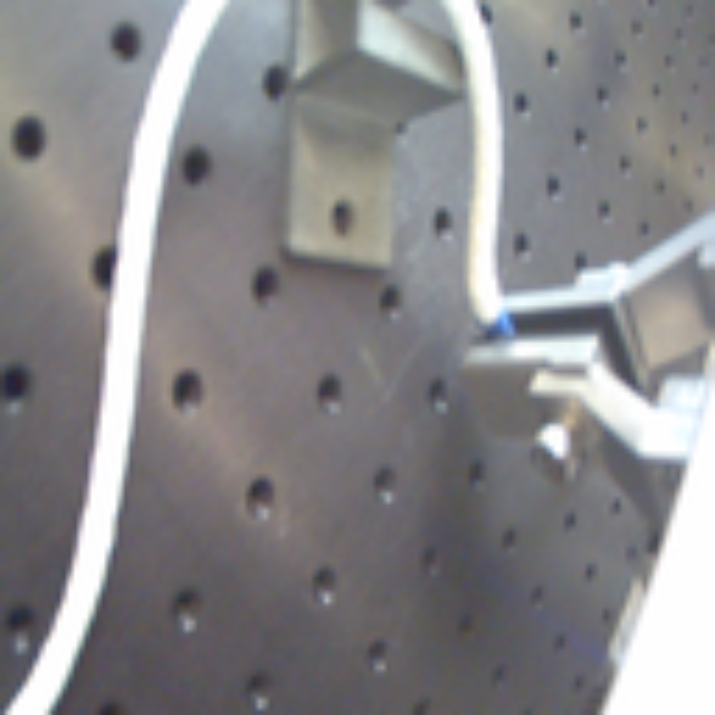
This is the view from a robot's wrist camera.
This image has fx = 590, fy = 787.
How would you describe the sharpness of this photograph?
Soft and somewhat blurry
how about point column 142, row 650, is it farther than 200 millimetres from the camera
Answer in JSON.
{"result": false}
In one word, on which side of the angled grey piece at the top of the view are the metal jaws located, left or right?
Right
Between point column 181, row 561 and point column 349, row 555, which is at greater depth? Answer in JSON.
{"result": "point column 349, row 555"}
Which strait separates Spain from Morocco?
The Strait of Gibraltar
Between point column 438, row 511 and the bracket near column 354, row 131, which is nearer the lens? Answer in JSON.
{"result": "bracket near column 354, row 131"}
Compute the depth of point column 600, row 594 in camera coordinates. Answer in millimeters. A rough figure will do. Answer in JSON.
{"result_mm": 216}
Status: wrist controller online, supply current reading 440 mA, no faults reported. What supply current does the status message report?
The reported supply current is 440 mA.
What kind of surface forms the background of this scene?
The background is a dark grey surface with a regular pattern of round holes.
